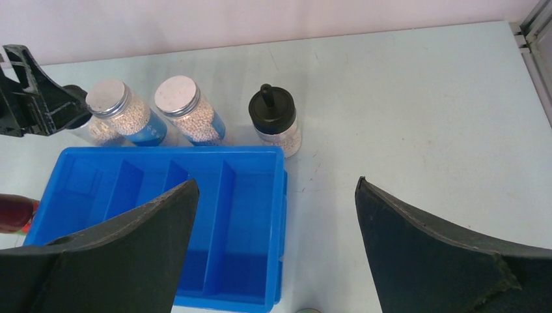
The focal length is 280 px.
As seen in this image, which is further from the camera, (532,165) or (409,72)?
(409,72)

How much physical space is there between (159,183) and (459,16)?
60.4 centimetres

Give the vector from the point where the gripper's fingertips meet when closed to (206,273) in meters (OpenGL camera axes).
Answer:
(-0.086, -0.127, -0.194)

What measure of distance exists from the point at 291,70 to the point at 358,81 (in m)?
0.124

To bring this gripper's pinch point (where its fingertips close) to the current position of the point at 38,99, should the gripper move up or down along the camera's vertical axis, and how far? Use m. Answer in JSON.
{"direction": "up", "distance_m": 0.081}

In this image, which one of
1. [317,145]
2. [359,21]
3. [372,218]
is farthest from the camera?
[359,21]

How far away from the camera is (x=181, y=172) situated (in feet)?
1.458

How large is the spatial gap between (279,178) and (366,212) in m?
0.228

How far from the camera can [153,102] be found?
547 mm

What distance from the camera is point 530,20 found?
495 mm

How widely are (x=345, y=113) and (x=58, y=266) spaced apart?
0.454 m

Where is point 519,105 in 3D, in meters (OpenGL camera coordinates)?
(0.373, 0.078, -0.429)

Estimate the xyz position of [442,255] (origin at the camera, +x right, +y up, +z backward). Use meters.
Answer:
(0.042, -0.025, -0.071)

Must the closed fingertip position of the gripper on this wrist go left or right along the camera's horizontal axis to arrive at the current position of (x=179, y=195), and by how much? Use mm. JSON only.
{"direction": "left", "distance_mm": 42}

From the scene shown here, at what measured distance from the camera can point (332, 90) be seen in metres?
0.493

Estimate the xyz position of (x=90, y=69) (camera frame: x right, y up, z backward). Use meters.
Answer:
(-0.413, 0.192, -0.613)

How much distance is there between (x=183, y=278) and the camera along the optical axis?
40.0 cm

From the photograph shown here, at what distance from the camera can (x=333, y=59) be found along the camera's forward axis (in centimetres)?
51.9

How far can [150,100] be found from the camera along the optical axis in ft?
1.804

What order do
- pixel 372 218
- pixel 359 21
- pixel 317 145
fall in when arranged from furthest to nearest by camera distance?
pixel 359 21 → pixel 317 145 → pixel 372 218

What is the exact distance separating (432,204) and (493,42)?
1.051ft

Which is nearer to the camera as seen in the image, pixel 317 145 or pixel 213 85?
pixel 317 145

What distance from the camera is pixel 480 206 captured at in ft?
1.252

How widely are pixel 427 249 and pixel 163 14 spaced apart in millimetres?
585

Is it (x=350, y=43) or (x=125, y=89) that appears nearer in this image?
(x=125, y=89)

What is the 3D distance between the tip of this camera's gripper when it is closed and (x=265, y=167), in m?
0.272

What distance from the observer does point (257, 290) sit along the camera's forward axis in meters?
0.379
